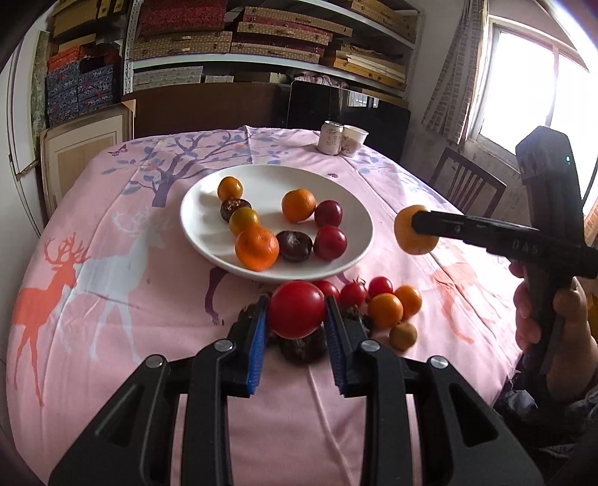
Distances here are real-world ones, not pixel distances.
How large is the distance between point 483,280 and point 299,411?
36.9 centimetres

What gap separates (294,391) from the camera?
15.8 centimetres

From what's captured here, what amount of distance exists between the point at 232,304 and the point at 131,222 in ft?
0.659

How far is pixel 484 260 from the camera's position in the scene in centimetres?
35.2

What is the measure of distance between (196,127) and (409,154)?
1513mm

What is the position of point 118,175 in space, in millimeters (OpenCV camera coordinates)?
(-368, -147, 356)

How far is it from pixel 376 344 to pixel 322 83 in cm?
152.8

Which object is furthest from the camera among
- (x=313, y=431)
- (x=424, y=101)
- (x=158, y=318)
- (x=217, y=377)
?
(x=424, y=101)

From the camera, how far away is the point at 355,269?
0.276 meters

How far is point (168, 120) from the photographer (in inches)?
37.38

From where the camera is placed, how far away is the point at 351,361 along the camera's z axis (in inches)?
2.88

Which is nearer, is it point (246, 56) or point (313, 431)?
point (313, 431)

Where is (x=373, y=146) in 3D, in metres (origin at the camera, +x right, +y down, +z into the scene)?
(0.547, -0.697, 1.442)

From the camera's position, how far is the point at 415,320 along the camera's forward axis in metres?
0.227

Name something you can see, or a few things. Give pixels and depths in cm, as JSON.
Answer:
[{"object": "paper cup", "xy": [353, 140], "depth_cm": 58.5}, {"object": "red tomato", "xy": [296, 308], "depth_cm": 10.9}, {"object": "small brownish fruit", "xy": [403, 335], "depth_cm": 19.1}, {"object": "white plate", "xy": [276, 221], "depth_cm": 31.7}, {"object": "drink can", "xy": [331, 138], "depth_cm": 57.6}, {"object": "pink deer-print tablecloth", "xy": [111, 299], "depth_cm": 17.8}]

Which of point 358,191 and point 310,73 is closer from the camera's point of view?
point 358,191

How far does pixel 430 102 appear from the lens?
122.3cm

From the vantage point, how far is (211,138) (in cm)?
56.1
